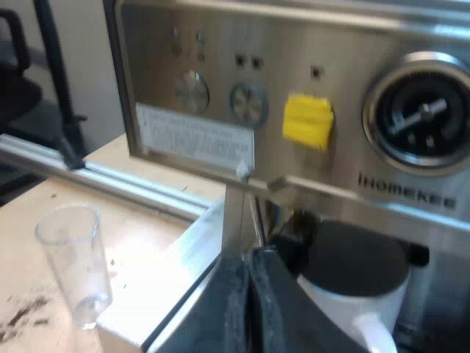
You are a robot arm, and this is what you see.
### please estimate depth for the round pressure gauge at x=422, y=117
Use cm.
Estimated at 17.5 cm.

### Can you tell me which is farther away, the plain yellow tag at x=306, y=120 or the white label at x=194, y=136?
The white label is farther.

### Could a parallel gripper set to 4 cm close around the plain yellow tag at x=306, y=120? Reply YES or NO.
YES.

